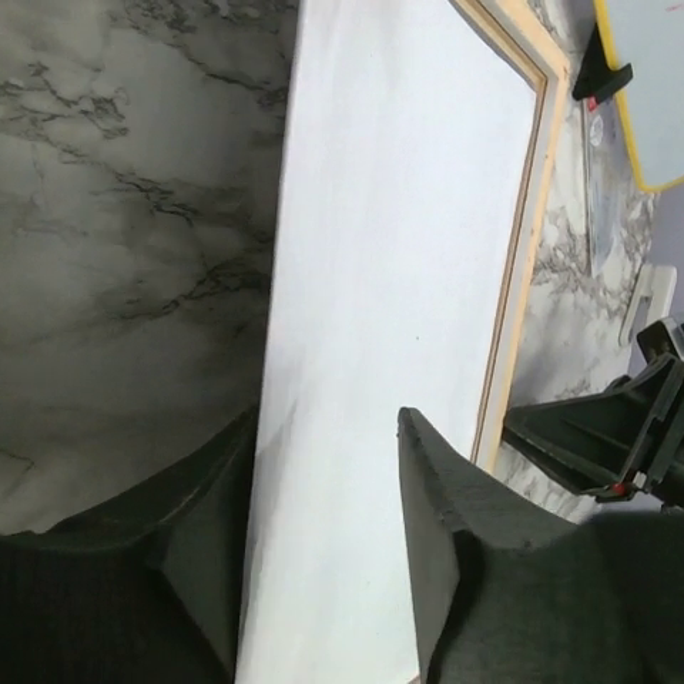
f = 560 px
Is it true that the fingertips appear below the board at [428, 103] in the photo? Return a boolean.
true
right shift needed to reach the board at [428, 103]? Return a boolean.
true
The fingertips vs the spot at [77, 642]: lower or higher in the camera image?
higher
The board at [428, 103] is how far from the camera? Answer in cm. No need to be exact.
about 27 centimeters
